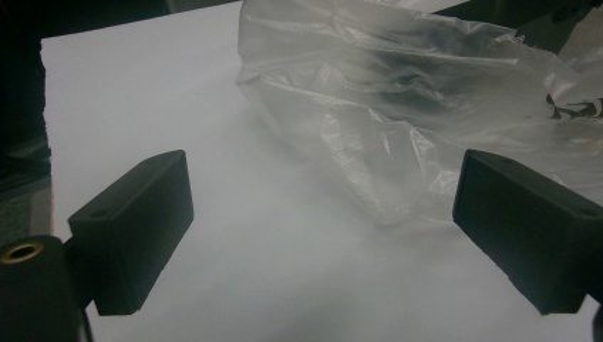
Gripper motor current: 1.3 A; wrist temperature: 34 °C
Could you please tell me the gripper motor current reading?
The gripper motor current is 1.3 A.

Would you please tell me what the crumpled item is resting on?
The crumpled plastic bag is resting on a flat white surface.

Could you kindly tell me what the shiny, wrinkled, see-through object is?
It appears to be a clear plastic bag.

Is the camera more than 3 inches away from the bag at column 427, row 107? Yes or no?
yes

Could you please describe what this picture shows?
Two dark gripper fingers reach over a flat white surface with a crumpled, translucent plastic bag lying on its far side.

